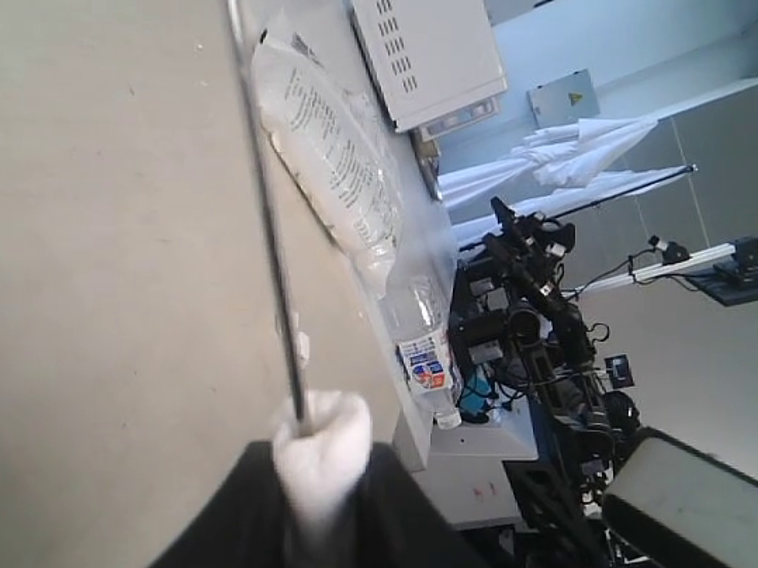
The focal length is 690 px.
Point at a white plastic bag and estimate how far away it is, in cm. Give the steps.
Location: (324, 139)
Endpoints: (264, 39), (396, 244)
Size in pixels = √((396 − 264)² + (244 − 39)²) = 244 px
True size ≈ 25.4 cm
Distance = focal length × true size ÷ size in pixels = 690 × 25.4 ÷ 244 = 71.8 cm
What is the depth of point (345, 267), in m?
0.773
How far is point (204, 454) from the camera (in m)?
0.376
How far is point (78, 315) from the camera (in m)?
0.315
